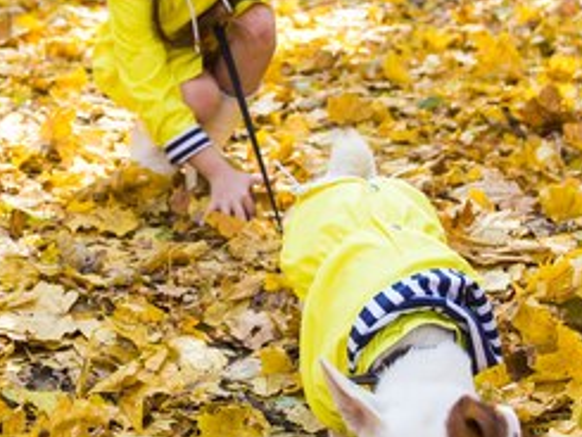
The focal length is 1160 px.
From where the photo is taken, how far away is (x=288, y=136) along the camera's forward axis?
184 inches

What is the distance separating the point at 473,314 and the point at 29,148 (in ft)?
8.38

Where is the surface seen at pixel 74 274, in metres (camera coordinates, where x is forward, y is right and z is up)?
(3.34, -0.62, -0.16)

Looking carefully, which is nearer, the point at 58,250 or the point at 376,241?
the point at 376,241

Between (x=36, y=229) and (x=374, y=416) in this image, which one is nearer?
(x=374, y=416)

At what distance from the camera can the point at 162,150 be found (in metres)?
4.05

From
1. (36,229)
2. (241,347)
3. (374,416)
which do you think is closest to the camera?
(374,416)

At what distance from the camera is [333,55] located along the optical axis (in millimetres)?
6002

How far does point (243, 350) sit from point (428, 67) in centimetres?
293

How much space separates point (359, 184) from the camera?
9.53 ft

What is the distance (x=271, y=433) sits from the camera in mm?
2653

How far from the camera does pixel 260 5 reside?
4170mm

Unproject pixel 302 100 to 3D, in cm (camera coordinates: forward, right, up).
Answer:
(533, 5, 54)

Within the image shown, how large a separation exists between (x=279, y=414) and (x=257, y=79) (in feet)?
6.12

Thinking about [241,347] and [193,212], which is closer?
[241,347]

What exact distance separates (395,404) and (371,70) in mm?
3790

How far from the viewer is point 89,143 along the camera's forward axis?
15.3 feet

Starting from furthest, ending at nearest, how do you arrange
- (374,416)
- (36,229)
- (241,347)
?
(36,229), (241,347), (374,416)

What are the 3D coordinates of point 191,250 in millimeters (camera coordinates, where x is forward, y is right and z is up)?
(3617, -311, -99)

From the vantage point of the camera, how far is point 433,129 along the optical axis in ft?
15.6

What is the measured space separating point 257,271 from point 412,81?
2.25m

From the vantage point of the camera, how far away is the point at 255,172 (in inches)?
172

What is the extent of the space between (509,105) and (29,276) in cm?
231
